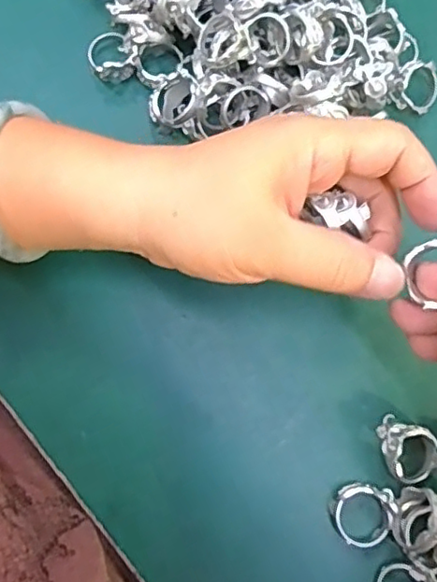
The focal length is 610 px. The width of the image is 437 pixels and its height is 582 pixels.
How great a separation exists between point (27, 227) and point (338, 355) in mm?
155

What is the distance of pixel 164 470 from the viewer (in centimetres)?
28.7

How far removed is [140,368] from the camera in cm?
29.5

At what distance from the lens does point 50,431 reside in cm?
28.8

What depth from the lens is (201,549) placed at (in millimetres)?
283

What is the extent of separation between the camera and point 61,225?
0.23 metres

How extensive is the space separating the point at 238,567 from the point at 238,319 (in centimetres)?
10.9

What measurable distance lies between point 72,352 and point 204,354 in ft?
0.21

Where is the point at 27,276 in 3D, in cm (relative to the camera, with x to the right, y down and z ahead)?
(-9.2, -0.7, 29.2)

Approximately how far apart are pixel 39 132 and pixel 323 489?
200mm

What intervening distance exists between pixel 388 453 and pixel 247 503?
6.7 cm

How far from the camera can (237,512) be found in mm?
287

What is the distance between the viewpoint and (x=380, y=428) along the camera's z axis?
28.8 cm

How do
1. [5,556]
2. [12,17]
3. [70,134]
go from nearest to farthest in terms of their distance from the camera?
[5,556] → [70,134] → [12,17]

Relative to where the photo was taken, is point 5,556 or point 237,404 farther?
point 237,404

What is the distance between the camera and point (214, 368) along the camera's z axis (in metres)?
0.29

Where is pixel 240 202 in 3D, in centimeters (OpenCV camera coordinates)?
(0.8, -3.2, 21.3)

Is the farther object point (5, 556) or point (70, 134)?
point (70, 134)

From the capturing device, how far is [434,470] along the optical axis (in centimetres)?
28.5

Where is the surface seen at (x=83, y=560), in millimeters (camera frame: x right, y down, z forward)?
(-49, 98, 233)

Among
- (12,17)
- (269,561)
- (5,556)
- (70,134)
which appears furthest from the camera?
(12,17)

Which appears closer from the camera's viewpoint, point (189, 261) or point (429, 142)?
point (189, 261)
